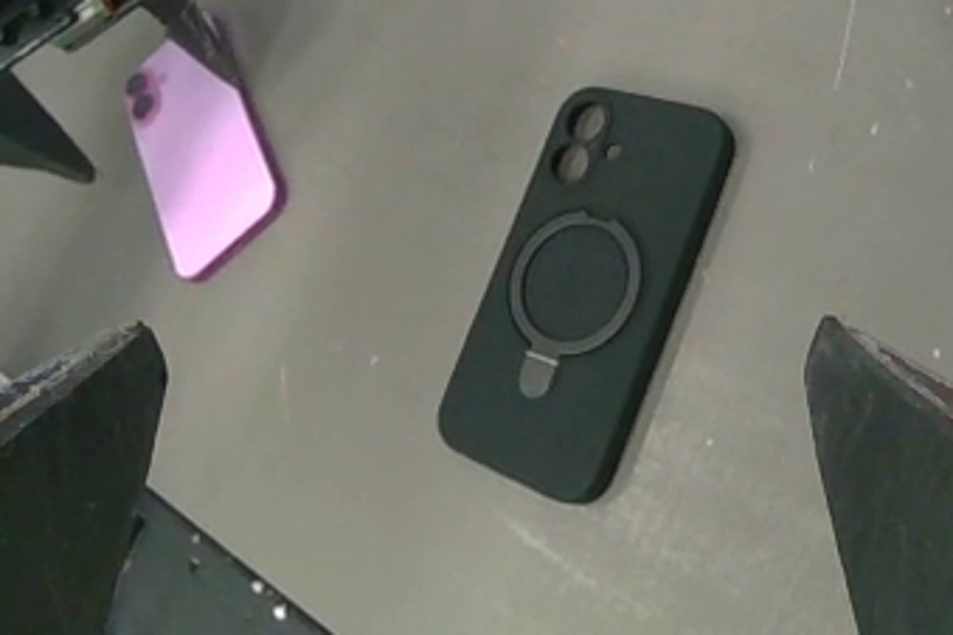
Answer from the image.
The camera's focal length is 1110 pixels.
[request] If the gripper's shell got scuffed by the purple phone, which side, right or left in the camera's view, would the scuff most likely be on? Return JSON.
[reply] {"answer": "left"}
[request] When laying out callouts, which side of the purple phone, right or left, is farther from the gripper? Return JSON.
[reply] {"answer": "left"}
